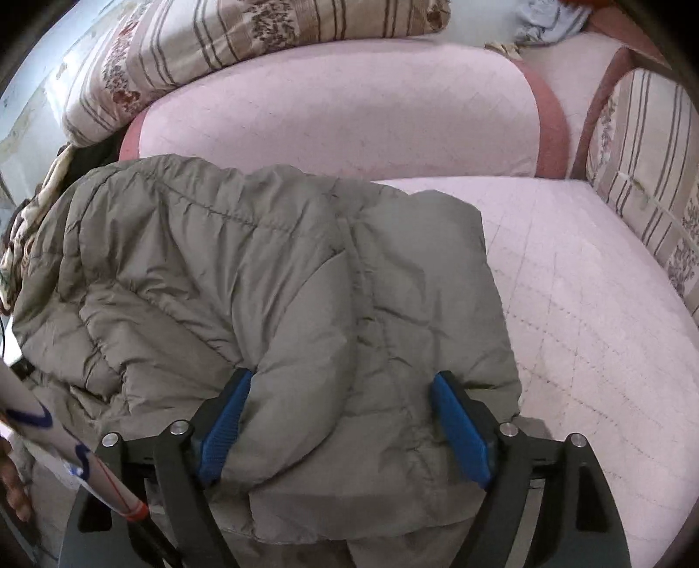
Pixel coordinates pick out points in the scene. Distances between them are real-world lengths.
How far does the spot at pixel (x=568, y=353) sit from the spot at pixel (x=248, y=441)? Reply in plain English.
The direct distance between the spot at pixel (x=248, y=441) and the spot at pixel (x=568, y=353) works out to 218 millimeters.
Give me the depth of the spot at pixel (x=568, y=353). Reply in plain English.
The image puts the spot at pixel (x=568, y=353) at a depth of 153 millimeters.
Tell me the distance between the spot at pixel (x=308, y=87) and the spot at pixel (x=453, y=183). Reply in plain English.
The vector from the spot at pixel (x=308, y=87) to the spot at pixel (x=453, y=183) has a length of 232 millimeters.
i need the depth for the spot at pixel (x=308, y=87)
Reply in plain English.
Looking through the camera, the spot at pixel (x=308, y=87) is about 265 millimeters away.
Please give distance of the spot at pixel (x=530, y=246) from the spot at pixel (x=378, y=145). Reply in plain English.
distance from the spot at pixel (x=530, y=246) to the spot at pixel (x=378, y=145) is roughly 226 millimeters
The spot at pixel (x=530, y=246) or the spot at pixel (x=453, y=183), which one's closer? Reply in plain English.
In this photo, of the spot at pixel (x=453, y=183) and the spot at pixel (x=530, y=246), the one closer to the camera is the spot at pixel (x=530, y=246).
Report the depth value at the spot at pixel (x=248, y=441). Reply in plain English.
The spot at pixel (x=248, y=441) appears at a camera distance of 77 millimeters.
